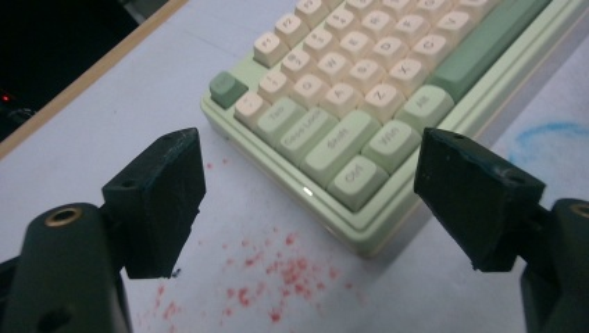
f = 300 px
**I'd like the distance from the camera to the spot at pixel <568, 117>. [cm]**
roughly 13.9 cm

**I'm trying to figure out if the spot at pixel <489, 163> or the spot at pixel <442, 274> is closer to the camera. Which?**
the spot at pixel <489, 163>

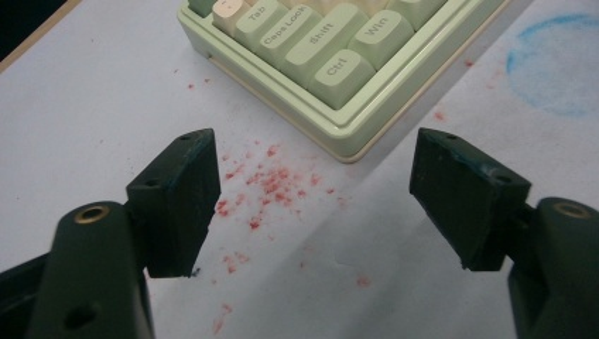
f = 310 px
**I'd like the distance from the camera to the spot at pixel <139, 72>. [cm]**
roughly 21.9 cm

**I'm trying to figure out if the spot at pixel <84, 120> or the spot at pixel <160, 305> is closer to the camera. Which?**
the spot at pixel <160, 305>

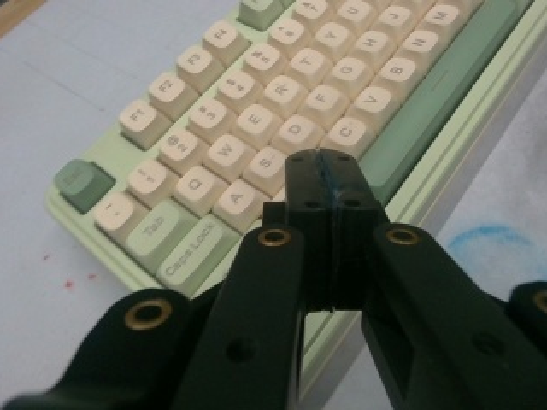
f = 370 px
**I'd like the distance from the camera to the spot at pixel <469, 175>. [cm]**
roughly 15.6 cm

**I'm trying to figure out if the spot at pixel <335, 183> or the spot at pixel <192, 94> is closer to the camera. Which?**
the spot at pixel <335, 183>

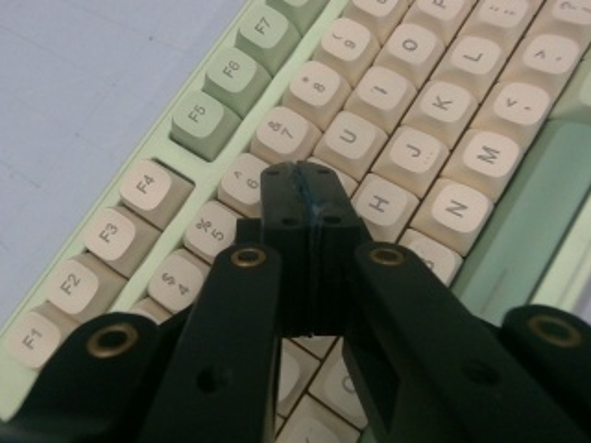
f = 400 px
**I'd like the distance from the camera to the spot at pixel <530, 48>. [cm]**
roughly 12.7 cm

**I'm trying to figure out if the spot at pixel <248, 283> or the spot at pixel <560, 266> is closer to the camera. Which?**
the spot at pixel <248, 283>

